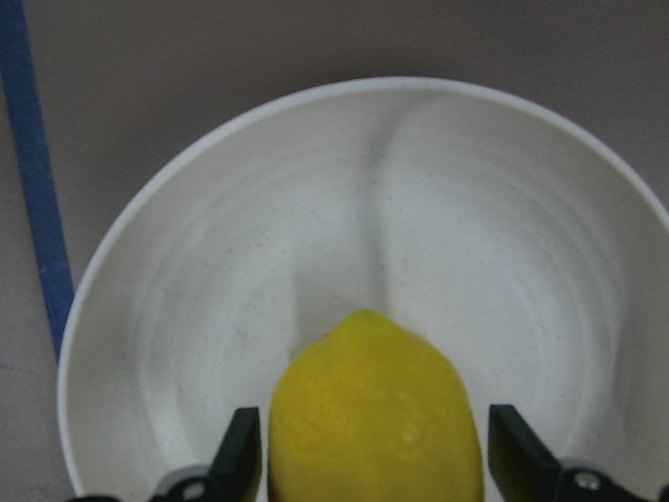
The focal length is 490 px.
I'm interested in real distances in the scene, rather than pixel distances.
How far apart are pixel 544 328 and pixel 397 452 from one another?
0.081 meters

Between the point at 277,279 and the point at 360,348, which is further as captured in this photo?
the point at 277,279

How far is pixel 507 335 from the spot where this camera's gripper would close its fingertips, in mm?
56

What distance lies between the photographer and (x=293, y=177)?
5.89 inches

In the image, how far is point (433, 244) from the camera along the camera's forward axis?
0.528 feet

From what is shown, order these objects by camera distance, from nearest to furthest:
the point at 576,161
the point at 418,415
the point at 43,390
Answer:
the point at 418,415 < the point at 576,161 < the point at 43,390

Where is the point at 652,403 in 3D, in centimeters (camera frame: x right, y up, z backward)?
(10.6, -5.1, -16.3)

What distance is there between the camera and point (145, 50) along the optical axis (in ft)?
0.483

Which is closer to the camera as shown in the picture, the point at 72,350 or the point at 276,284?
the point at 72,350

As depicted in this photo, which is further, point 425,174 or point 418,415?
point 425,174

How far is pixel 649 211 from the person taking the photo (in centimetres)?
14.8

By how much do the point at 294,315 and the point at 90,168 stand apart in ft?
0.263

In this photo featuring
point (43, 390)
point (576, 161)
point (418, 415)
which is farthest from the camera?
point (43, 390)

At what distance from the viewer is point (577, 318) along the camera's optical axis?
0.543 feet

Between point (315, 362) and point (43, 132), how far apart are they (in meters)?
0.110

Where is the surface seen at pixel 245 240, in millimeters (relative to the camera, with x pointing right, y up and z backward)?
(-29, 4, -156)

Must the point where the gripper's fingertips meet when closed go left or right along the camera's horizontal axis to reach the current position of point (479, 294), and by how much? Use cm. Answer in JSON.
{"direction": "right", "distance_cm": 3.7}

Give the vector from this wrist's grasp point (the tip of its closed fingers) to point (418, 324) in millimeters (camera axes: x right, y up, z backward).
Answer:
(16, 32, -7)

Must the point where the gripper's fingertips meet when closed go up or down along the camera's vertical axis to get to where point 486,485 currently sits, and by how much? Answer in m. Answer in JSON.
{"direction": "down", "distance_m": 0.028}

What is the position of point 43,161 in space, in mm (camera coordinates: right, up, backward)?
(-92, 28, -152)

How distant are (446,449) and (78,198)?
13.2 cm

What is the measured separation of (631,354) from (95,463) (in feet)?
0.585

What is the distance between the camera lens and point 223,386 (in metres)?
0.167

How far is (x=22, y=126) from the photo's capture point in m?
0.150

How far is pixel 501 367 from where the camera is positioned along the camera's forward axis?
0.171 meters

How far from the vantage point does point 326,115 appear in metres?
0.137

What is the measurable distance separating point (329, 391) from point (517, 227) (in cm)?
8.2
